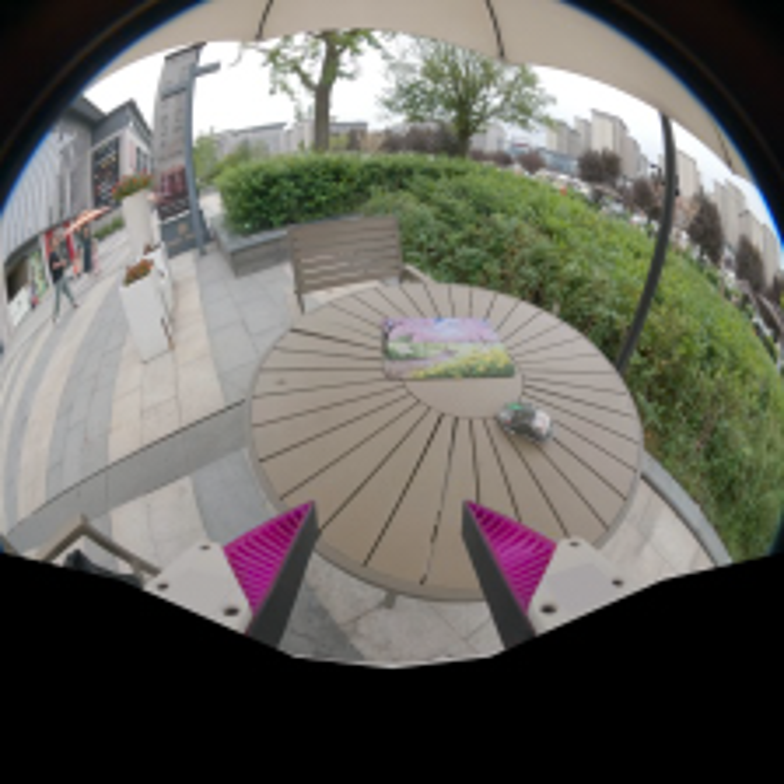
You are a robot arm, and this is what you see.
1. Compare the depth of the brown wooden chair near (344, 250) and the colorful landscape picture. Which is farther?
the brown wooden chair
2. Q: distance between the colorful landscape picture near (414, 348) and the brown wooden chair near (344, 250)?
around 810 mm
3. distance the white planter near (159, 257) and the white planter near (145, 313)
around 997 mm
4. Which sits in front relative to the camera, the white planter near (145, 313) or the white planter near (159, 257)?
the white planter near (145, 313)
